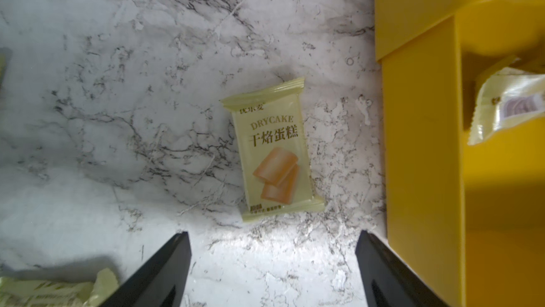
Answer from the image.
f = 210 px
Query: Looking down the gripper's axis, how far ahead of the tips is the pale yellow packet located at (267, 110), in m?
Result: 0.058 m
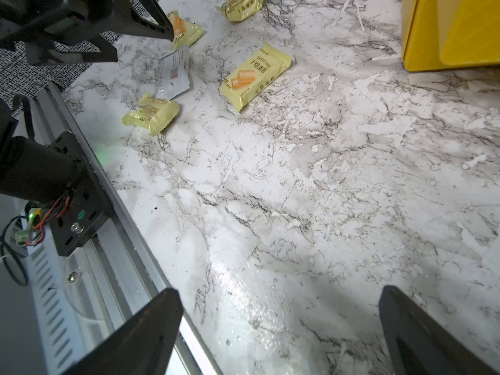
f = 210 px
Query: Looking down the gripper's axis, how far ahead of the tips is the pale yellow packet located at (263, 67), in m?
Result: 0.226 m
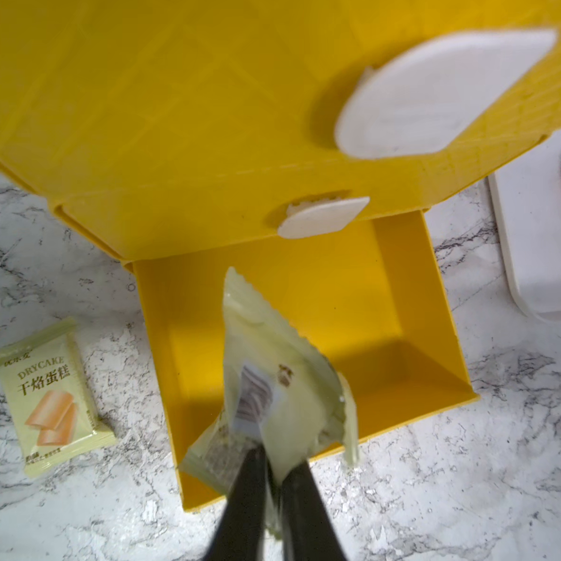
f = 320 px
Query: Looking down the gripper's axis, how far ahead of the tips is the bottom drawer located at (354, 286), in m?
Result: 0.164 m
